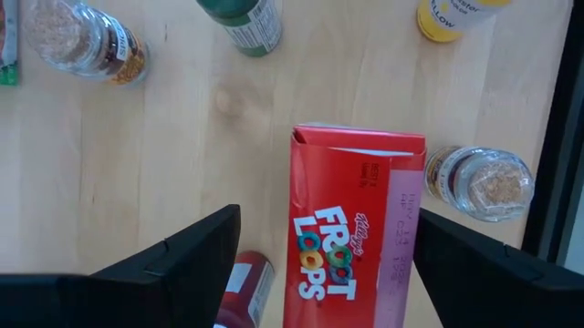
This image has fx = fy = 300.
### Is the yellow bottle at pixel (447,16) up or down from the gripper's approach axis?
Up

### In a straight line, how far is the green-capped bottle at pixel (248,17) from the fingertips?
Around 10.0 centimeters

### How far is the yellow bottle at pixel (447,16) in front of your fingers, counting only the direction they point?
Around 8.7 centimeters

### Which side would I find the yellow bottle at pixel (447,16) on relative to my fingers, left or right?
Right

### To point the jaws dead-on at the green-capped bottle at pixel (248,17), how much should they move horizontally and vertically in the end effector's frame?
Left by 3.2 centimeters, up by 7.4 centimeters

